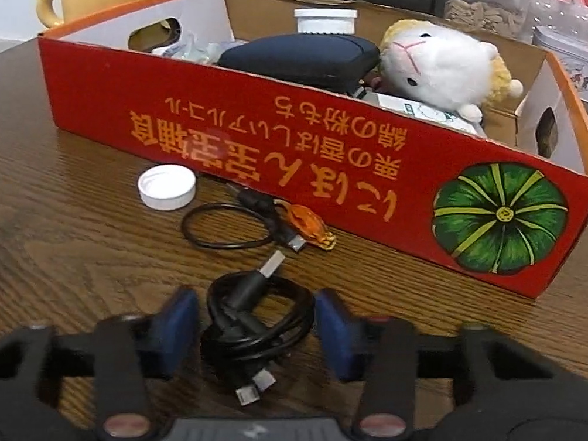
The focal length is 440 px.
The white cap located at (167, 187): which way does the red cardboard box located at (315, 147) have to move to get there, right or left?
left
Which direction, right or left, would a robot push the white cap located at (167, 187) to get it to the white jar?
right
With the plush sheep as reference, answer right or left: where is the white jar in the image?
left
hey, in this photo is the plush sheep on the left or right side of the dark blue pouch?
right
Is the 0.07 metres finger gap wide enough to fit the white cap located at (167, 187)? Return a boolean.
True
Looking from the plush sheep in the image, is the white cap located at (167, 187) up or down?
down
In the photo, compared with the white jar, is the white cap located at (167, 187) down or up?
down
